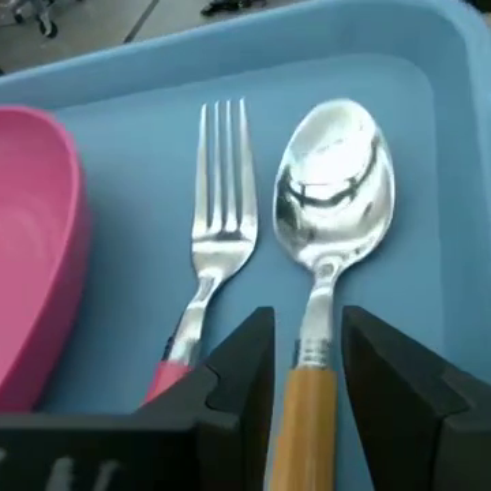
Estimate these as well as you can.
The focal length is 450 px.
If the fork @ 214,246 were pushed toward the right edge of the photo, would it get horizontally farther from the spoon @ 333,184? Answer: no
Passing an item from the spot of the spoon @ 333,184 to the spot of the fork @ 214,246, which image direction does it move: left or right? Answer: left
